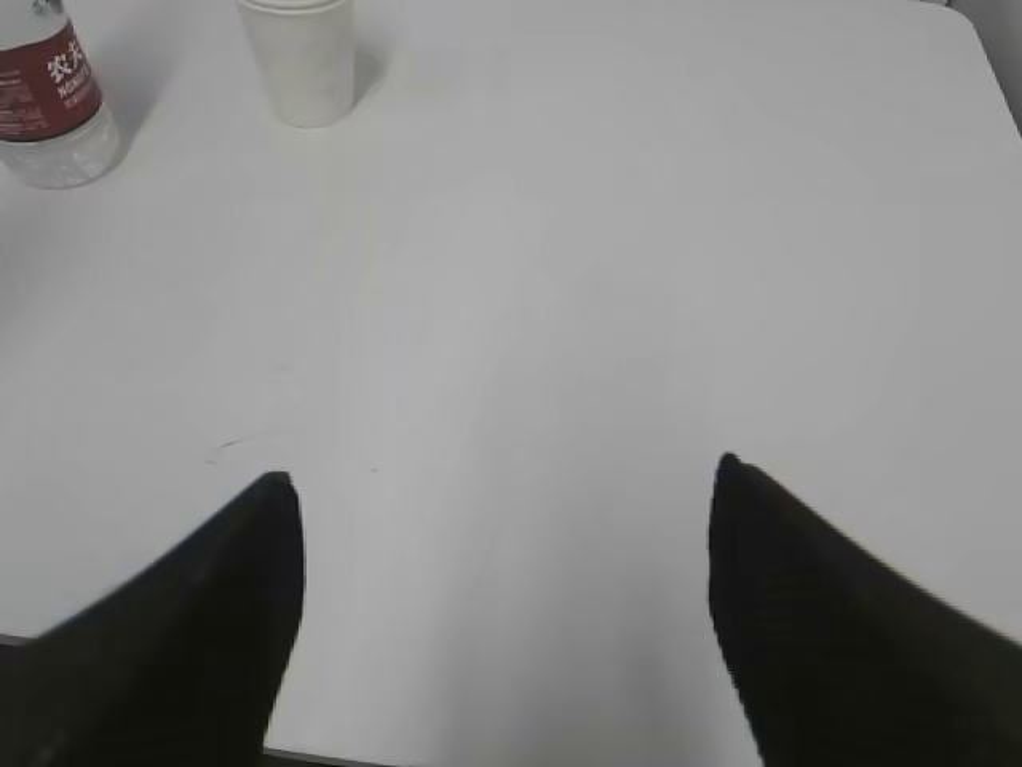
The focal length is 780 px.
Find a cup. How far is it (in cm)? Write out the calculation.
Pixel: (304, 61)
Opposite edges: (259, 63), (355, 63)
Span in the image = 355 - 259 = 96 px
True span ≈ 5.7 cm
Depth = focal length × true span / span in the image = 780 × 5.7 / 96 = 46.3 cm
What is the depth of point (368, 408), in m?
0.386
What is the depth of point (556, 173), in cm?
49.7
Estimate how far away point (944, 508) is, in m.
0.371
